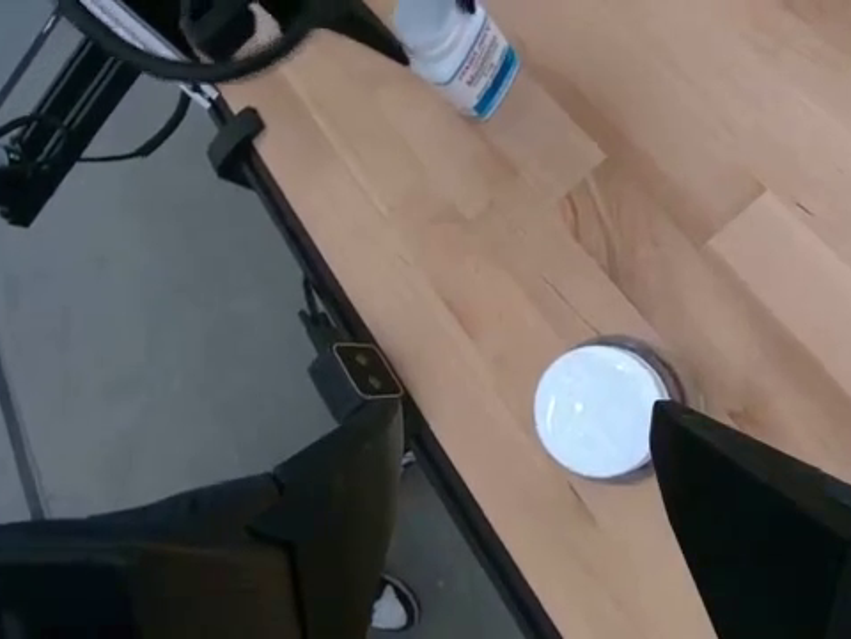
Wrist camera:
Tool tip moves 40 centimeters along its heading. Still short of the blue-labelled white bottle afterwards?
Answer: No.
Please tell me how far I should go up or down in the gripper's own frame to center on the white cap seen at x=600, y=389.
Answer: 4.3 centimeters down.
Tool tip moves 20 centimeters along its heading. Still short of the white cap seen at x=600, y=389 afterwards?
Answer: No.
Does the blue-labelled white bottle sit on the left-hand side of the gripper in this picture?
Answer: Yes.
